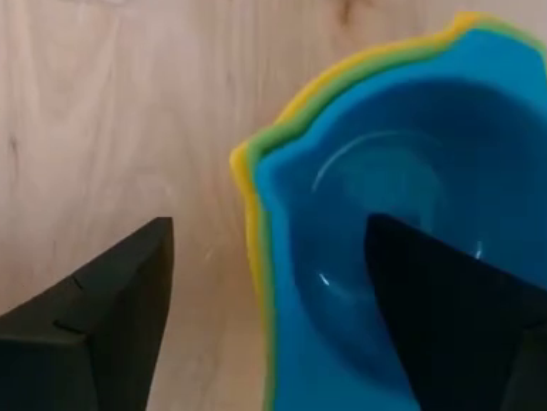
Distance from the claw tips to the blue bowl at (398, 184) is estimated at 0.037 m.
